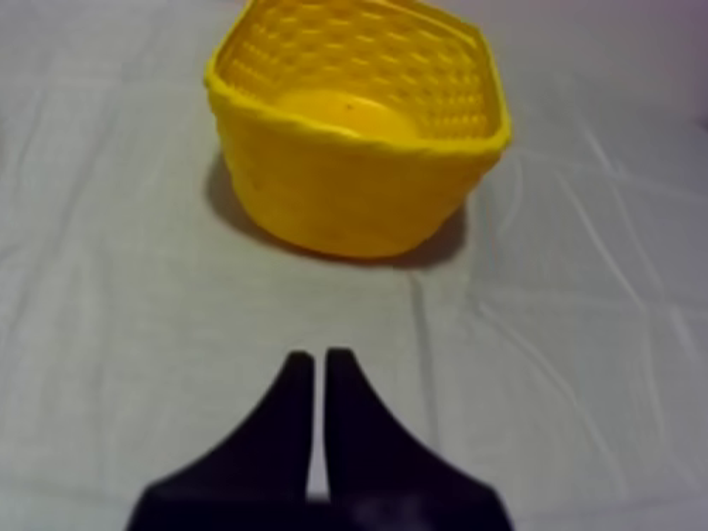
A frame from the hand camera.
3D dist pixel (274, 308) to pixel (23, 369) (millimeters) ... 148
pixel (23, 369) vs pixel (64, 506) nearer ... pixel (64, 506)
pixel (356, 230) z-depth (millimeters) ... 325
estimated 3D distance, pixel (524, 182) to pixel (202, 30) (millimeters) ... 350
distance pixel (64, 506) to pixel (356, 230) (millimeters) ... 221
